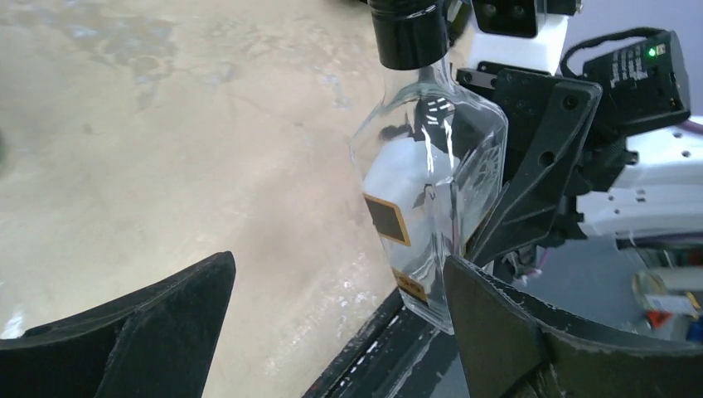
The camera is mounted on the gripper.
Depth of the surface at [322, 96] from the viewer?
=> Approximately 0.500 meters
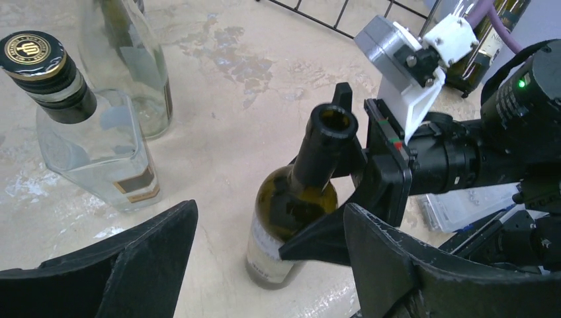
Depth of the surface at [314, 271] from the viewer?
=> Approximately 0.425 meters
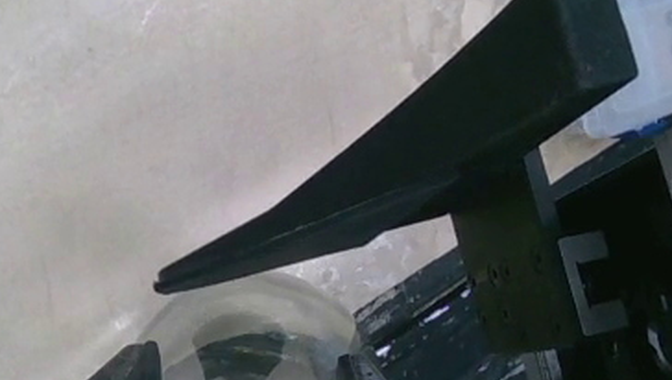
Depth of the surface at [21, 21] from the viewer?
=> Approximately 0.357 meters
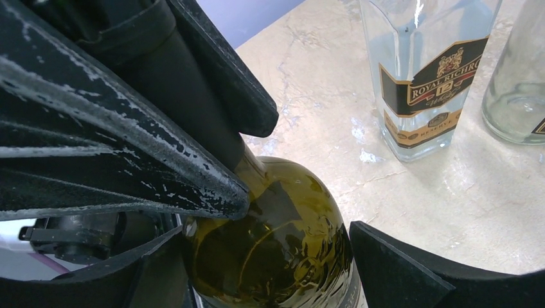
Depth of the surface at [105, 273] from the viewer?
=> Approximately 0.072 meters
